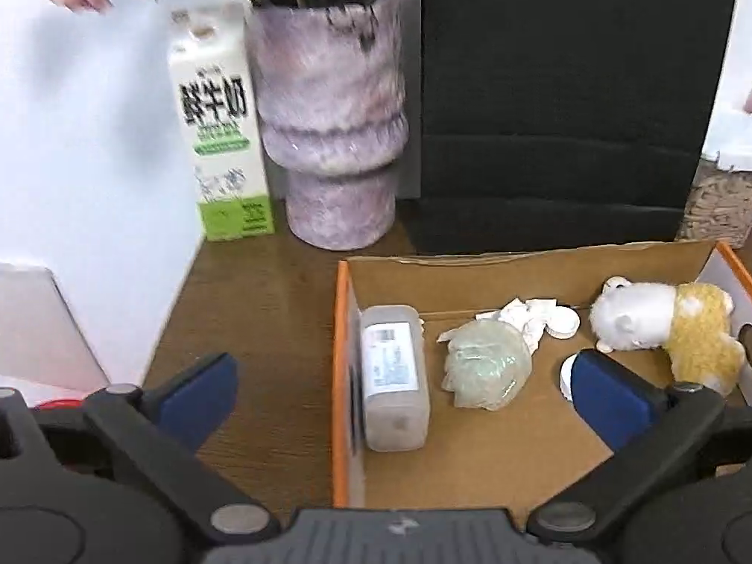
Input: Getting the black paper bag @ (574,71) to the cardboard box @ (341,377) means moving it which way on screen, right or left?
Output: left
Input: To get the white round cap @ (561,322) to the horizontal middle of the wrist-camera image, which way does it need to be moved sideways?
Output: left
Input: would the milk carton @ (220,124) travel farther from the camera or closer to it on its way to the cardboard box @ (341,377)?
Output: closer
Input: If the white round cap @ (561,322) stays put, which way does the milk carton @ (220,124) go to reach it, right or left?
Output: right
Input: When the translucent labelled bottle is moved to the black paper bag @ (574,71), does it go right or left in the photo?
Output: right
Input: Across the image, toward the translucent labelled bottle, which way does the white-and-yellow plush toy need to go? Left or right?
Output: left
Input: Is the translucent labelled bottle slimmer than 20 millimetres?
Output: no
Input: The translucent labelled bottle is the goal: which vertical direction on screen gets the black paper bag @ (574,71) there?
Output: down
